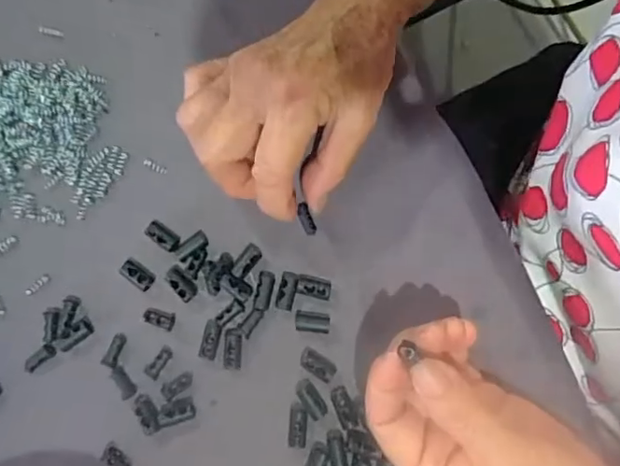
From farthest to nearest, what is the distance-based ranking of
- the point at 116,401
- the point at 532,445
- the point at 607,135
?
the point at 116,401 → the point at 607,135 → the point at 532,445

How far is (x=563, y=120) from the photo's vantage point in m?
0.31

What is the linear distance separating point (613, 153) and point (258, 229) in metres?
0.18

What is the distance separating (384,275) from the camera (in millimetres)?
302

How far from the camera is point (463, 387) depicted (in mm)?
239

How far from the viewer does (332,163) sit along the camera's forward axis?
0.28 meters

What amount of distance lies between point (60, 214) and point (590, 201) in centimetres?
28.1

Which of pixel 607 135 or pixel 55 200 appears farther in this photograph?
pixel 55 200

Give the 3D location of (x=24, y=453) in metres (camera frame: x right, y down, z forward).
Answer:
(-0.151, 0.117, 0.287)

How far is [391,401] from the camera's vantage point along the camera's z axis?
0.821ft

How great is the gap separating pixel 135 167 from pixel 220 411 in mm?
144

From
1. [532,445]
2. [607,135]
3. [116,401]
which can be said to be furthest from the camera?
[116,401]

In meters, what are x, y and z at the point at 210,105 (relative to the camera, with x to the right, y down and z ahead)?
(-0.049, -0.063, 0.267)

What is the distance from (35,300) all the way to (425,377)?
0.696 feet

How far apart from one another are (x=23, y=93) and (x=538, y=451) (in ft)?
1.06

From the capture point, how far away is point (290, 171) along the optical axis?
0.851 ft

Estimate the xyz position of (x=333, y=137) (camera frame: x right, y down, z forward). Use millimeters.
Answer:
(12, -48, 271)

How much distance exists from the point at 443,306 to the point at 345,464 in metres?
0.10

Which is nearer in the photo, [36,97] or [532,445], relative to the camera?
[532,445]

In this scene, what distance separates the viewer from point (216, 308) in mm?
300

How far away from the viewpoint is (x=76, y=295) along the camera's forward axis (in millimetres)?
301

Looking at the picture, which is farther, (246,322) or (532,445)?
(246,322)

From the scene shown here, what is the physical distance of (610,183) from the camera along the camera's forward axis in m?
0.25
